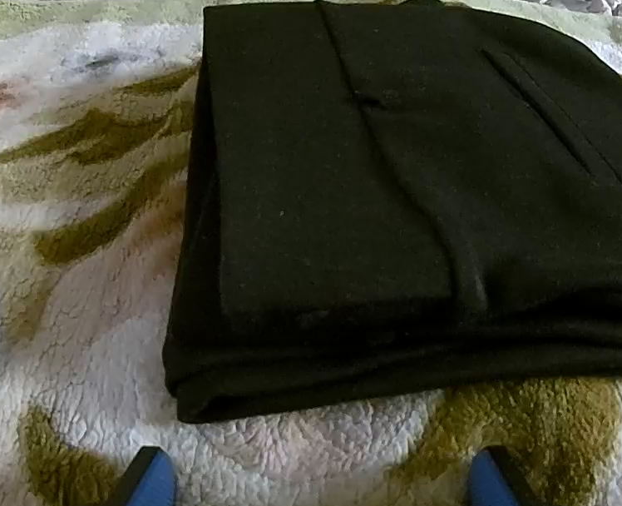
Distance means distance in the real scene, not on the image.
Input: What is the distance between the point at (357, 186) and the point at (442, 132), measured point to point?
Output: about 3.9 centimeters
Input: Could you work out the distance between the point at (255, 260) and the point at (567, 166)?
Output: about 10.1 centimeters
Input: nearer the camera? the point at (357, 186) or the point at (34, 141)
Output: the point at (357, 186)
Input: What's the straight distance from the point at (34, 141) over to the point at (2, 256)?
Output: about 7.4 centimeters
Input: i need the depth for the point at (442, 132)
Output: about 15.1 centimeters
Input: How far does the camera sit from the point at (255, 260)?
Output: about 11.4 centimeters
